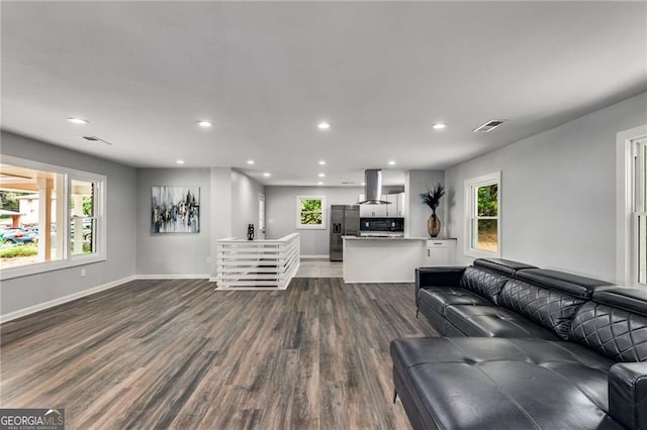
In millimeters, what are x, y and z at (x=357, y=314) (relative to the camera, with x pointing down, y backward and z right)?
(1388, -3941, 472)

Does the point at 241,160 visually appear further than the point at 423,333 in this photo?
Yes

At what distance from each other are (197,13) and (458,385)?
7.51 ft

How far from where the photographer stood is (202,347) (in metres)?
2.89

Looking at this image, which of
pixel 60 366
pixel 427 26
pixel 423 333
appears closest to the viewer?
pixel 427 26

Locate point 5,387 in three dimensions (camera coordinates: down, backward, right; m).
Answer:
(1.33, -2.18, -2.45)

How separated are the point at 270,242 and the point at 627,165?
190 inches

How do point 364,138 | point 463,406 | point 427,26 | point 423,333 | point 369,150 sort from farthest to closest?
point 369,150 → point 364,138 → point 423,333 → point 427,26 → point 463,406

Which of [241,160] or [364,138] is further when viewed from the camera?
[241,160]

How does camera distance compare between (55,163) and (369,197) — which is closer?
(55,163)

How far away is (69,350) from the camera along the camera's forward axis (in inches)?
110

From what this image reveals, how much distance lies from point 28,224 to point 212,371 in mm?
3876

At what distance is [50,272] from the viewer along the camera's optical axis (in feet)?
13.9

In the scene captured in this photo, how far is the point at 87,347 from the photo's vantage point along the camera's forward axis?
2867 mm

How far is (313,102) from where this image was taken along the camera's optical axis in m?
2.61

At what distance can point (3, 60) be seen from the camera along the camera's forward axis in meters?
1.92

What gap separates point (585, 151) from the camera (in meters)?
2.92

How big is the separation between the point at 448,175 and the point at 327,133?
3698mm

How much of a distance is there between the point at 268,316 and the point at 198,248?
3.16 meters

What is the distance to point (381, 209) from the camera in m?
8.48

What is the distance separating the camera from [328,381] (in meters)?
2.29

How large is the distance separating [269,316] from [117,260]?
3853 mm

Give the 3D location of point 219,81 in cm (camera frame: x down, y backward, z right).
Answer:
(-105, -222, -82)
